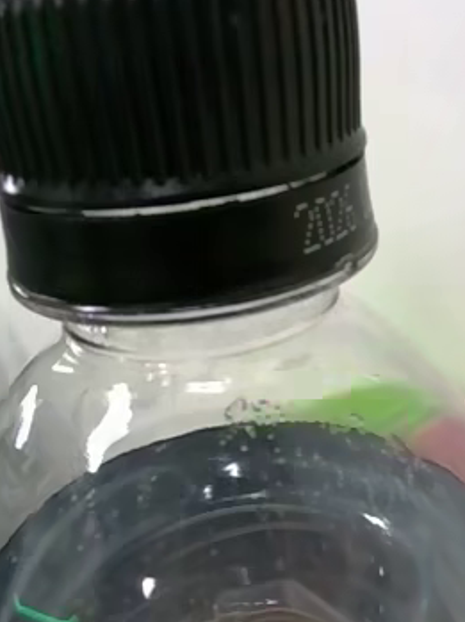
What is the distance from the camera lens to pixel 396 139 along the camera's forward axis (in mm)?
477

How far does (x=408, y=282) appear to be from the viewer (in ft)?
1.641

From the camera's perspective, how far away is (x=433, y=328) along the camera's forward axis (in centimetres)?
49.3

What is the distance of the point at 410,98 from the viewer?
459 mm

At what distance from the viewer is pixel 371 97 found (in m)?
0.483

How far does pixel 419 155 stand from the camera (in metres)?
0.465

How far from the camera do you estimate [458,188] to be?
447 mm
